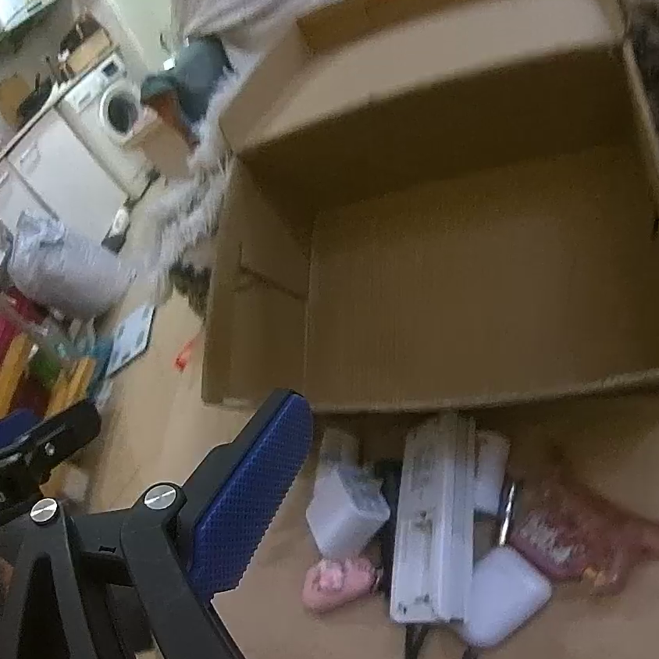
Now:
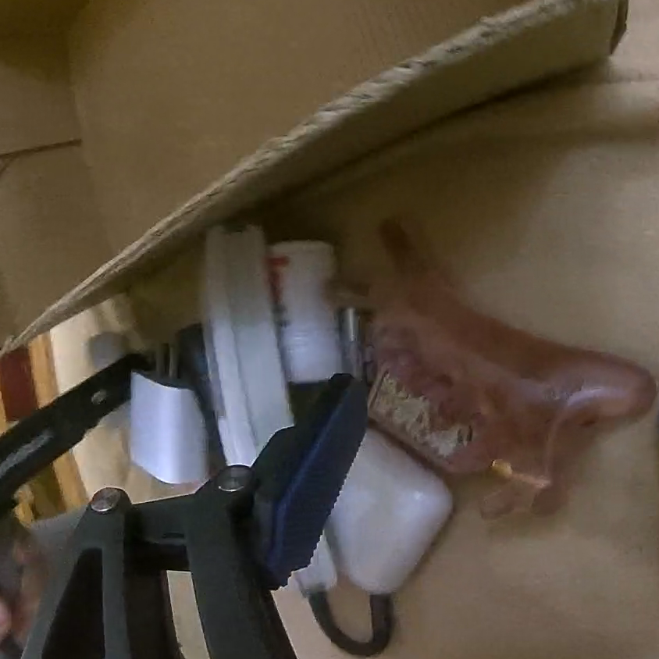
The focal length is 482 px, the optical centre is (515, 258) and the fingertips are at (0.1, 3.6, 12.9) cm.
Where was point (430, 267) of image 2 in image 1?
[573, 465]
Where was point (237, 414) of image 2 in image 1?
[448, 522]
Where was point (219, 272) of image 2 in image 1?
[450, 439]
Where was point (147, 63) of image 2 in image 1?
[394, 287]
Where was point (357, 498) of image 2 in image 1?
[494, 578]
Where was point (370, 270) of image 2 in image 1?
[534, 460]
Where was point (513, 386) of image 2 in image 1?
[608, 529]
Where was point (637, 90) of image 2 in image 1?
out of view
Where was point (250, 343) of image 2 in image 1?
[460, 483]
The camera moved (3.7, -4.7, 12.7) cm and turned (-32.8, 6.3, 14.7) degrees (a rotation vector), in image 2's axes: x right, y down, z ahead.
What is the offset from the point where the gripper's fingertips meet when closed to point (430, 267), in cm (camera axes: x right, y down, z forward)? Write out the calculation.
Match in image 1: (573, 465)
Lens distortion: too large to triangulate
Depth by eye ≈ 14.0 cm
Right of the camera = (x − centre x) × depth ÷ focal length = (430 − 515) × 14.0 ÷ 482 = -2.5 cm
Down from the camera = (y − centre y) × depth ÷ focal length = (267 − 258) × 14.0 ÷ 482 = 0.3 cm
Offset = (right, down, depth) − fingertips = (-2.5, 0.3, 14.0) − (0.1, 3.6, 12.9) = (-2.6, -3.3, 1.1) cm
Would closing now pinch that exact spot? no
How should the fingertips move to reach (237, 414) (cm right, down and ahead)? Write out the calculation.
Match in image 1: (448, 522)
Lens distortion: too large to triangulate
Depth by eye ≈ 11.9 cm
Right of the camera ≈ -8.1 cm
Down from the camera ≈ 4.6 cm
Offset = (right, down, depth) − fingertips = (-8.1, 4.6, 11.9) − (0.1, 3.6, 12.9) = (-8.2, 1.0, -1.0) cm
Would closing now pinch that exact spot? no
